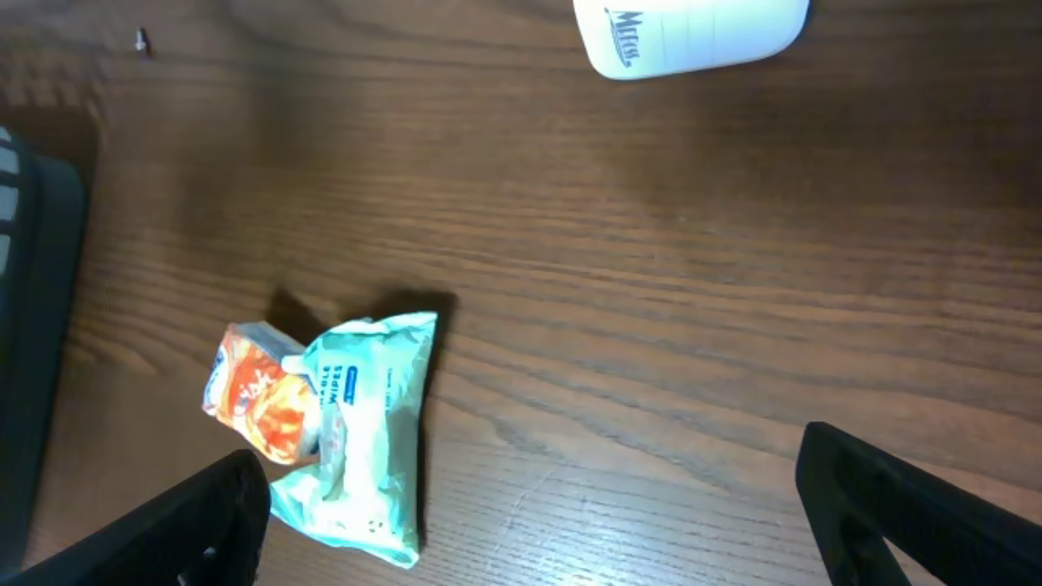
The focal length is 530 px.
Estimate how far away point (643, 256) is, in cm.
24.6
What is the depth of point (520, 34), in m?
0.277
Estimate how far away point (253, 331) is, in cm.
28.5
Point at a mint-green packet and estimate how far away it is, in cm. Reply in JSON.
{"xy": [342, 498], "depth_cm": 24.4}
